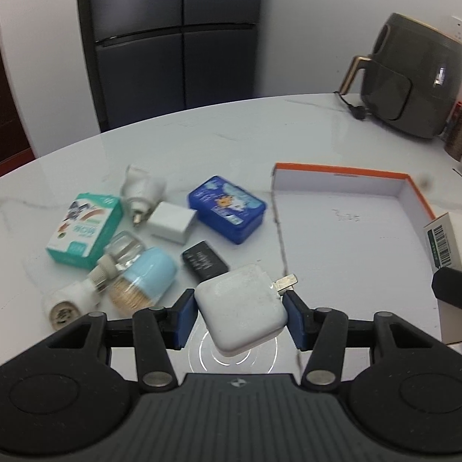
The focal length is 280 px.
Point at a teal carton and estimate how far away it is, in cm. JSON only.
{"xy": [92, 218], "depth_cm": 31.1}
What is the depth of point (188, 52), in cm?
108.7
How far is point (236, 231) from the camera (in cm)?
32.0
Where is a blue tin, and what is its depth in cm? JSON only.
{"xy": [224, 206], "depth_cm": 33.4}
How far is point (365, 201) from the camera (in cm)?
40.1
